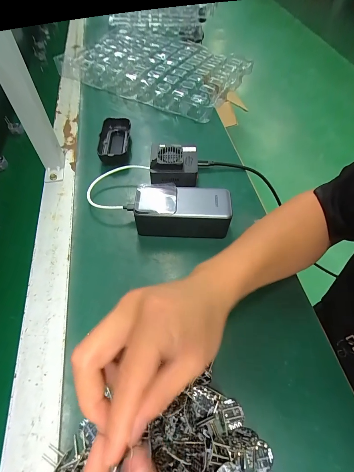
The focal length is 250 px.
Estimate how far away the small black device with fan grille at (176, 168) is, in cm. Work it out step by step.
Edge pixels: (149, 165), (197, 165)
True size ≈ 8.0 cm
Size in the image = 197 - 149 = 48 px
Distance from the camera = focal length * true size / size in the image = 250 * 8.0 / 48 = 41.7 cm
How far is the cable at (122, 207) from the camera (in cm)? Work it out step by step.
Edge pixels: (88, 202), (149, 167)
True size ≈ 11.0 cm
Size in the image = sqrt((149 - 88)^2 + (202 - 167)^2) = 70 px
Distance from the camera = focal length * true size / size in the image = 250 * 11.0 / 70 = 39.3 cm
